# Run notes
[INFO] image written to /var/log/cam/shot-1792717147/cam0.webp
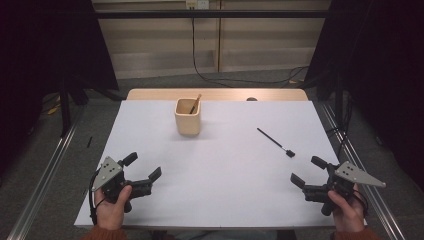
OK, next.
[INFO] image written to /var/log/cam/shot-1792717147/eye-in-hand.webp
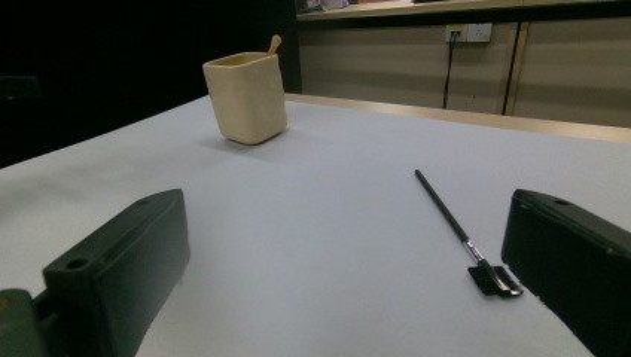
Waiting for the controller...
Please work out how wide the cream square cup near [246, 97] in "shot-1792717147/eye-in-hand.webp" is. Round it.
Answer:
Somewhere near 10 cm.
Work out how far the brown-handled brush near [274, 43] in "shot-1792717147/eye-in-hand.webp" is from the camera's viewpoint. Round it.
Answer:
I'd estimate 43 cm.
